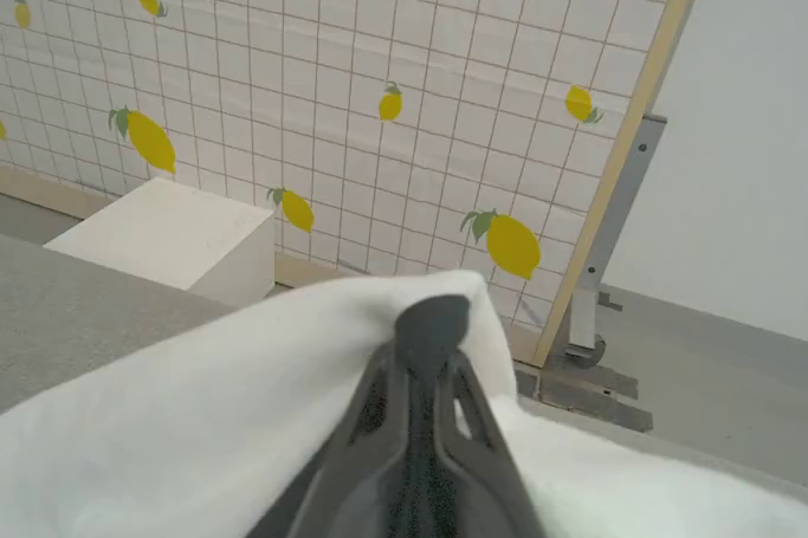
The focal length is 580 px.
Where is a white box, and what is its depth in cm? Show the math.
Pixel: (174, 234)
Endpoints: (100, 211), (274, 265)
Span in pixels = √((274 - 100)² + (265 - 211)²) = 182 px
Real span ≈ 26.8 cm
Distance = focal length × real span / span in pixels = 580 × 26.8 / 182 = 85.4 cm
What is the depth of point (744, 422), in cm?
90.6
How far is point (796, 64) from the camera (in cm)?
74.7
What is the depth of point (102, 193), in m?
1.022
